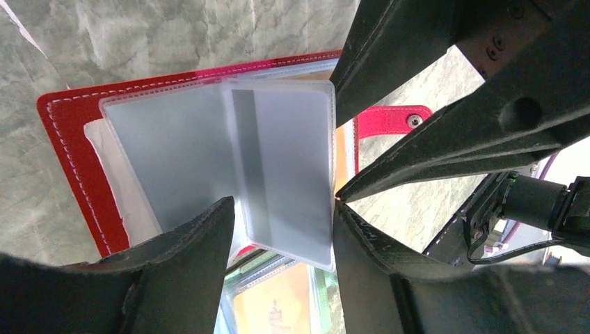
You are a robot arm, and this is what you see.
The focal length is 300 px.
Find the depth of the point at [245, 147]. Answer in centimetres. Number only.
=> 14.7
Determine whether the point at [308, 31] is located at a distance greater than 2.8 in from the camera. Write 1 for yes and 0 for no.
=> 1
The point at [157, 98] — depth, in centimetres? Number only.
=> 11.7
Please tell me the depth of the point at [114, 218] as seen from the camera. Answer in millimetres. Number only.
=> 128
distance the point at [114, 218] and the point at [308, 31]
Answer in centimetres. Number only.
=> 13.7
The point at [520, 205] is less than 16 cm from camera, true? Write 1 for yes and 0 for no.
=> 0
